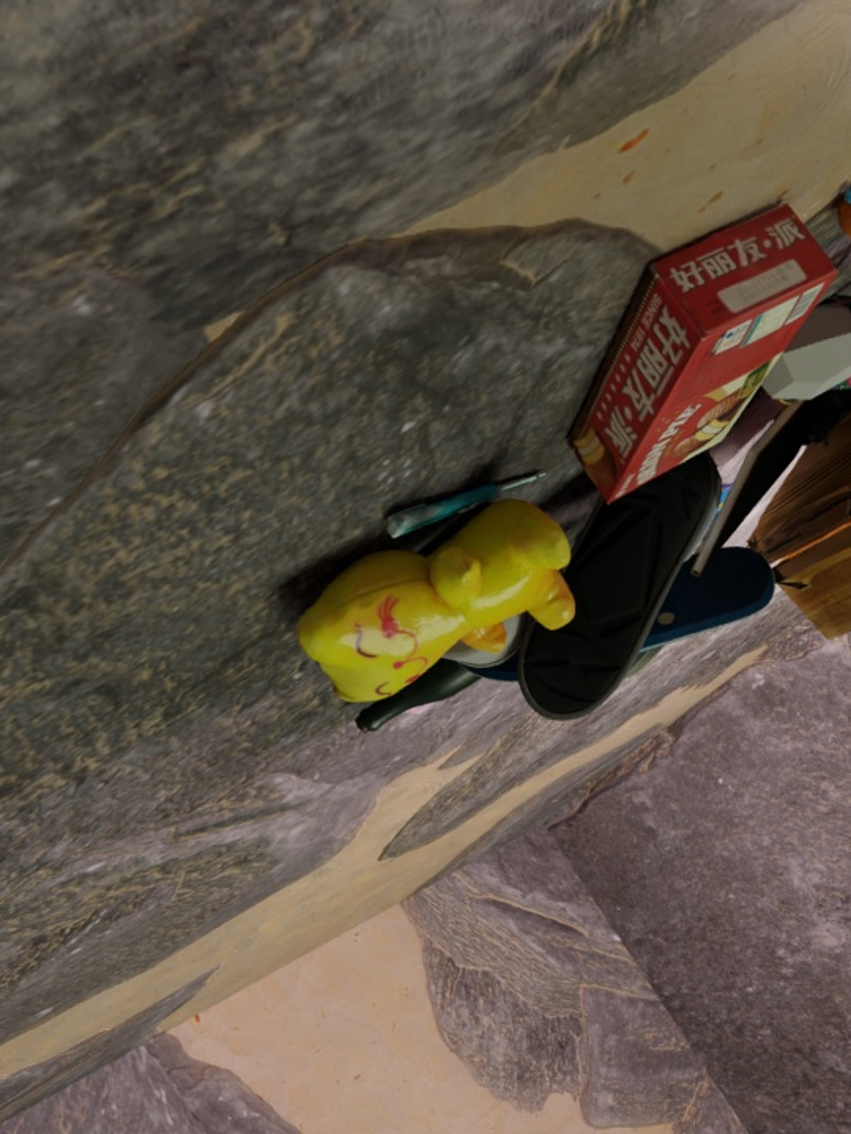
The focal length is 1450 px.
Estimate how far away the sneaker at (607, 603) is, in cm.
122.1
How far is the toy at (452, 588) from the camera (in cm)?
101.3
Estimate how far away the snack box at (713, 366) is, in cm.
97.5
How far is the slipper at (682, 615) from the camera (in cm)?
127.7
